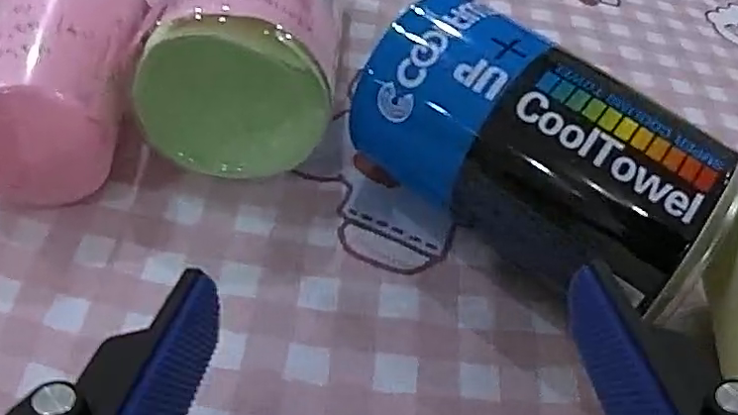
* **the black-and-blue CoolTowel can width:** 6.0 centimeters.
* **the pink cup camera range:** 15.3 centimeters.
